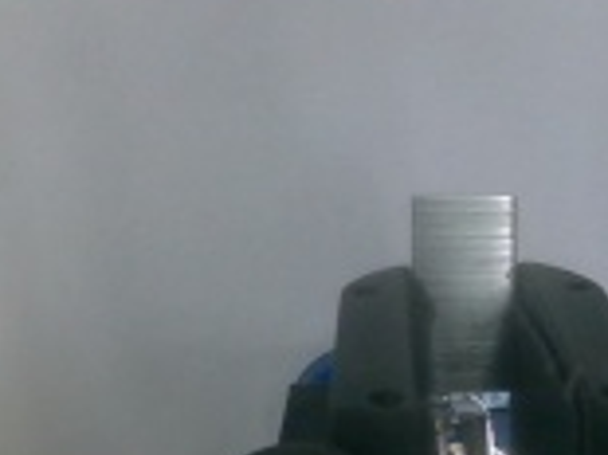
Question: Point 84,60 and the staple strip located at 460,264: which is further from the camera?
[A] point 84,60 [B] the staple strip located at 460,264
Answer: A

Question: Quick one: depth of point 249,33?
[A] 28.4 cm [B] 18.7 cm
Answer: B

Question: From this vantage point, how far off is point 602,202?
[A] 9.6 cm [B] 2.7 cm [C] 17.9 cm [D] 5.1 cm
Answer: C

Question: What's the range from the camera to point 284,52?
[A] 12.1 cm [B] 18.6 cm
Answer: B

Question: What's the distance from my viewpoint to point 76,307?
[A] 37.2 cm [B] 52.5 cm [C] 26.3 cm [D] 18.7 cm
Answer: D

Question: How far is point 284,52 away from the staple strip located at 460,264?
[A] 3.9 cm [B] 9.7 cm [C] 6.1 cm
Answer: B

